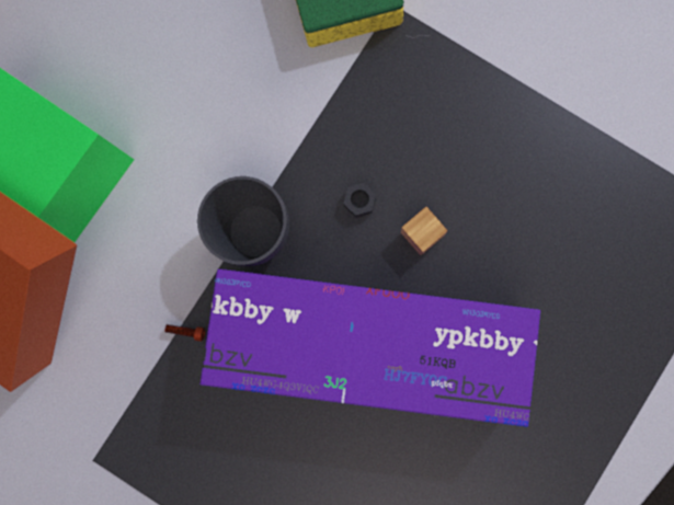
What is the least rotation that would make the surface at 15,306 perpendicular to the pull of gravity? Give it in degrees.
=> 38°
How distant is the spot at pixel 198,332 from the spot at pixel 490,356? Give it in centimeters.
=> 18.5 cm
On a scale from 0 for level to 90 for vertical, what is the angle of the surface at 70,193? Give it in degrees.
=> 90°
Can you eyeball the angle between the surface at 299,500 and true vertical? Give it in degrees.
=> 90°
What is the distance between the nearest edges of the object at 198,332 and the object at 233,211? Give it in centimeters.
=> 5.0 cm
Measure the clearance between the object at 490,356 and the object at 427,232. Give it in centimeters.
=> 3.0 cm
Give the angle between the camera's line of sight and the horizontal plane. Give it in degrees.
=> 82°
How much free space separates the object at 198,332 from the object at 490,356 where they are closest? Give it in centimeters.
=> 1.6 cm
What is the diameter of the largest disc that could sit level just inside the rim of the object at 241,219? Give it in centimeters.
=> 4.9 cm
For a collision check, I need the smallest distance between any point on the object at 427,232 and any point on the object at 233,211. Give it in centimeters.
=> 7.1 cm
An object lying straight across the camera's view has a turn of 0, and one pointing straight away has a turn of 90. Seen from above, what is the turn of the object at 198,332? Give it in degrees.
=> 10°
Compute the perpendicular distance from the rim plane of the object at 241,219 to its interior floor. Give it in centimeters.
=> 4.2 cm
